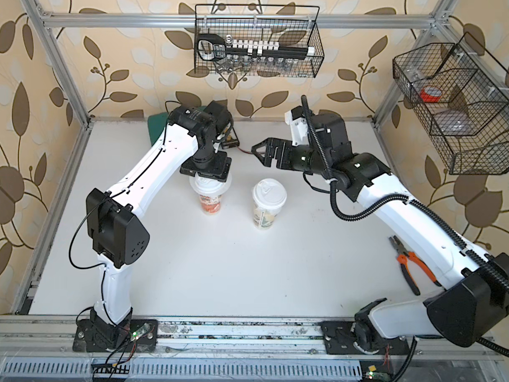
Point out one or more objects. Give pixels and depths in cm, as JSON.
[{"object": "clear plastic lid", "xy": [210, 254], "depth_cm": 88.4}, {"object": "red object in basket", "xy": [428, 94], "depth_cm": 82.7}, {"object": "black handled scissors", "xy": [215, 39], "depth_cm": 81.5}]
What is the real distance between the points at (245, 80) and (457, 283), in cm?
87.1
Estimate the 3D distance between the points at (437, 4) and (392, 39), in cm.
14.0
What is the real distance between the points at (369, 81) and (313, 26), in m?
0.357
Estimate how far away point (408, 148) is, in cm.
113.7
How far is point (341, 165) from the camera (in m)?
0.555
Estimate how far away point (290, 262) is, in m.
0.873
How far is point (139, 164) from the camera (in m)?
0.538
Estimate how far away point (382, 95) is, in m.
1.181
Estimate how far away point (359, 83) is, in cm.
114.6
